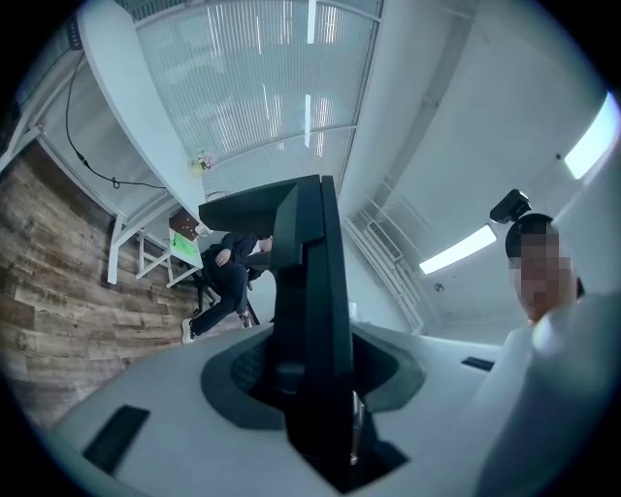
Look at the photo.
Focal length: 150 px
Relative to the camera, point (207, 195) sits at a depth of 1.00 meters.
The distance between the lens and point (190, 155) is 0.76 meters.
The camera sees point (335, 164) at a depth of 1.63 meters.
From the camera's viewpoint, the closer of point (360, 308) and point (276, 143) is point (276, 143).
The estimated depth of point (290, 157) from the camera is 1.25 meters.
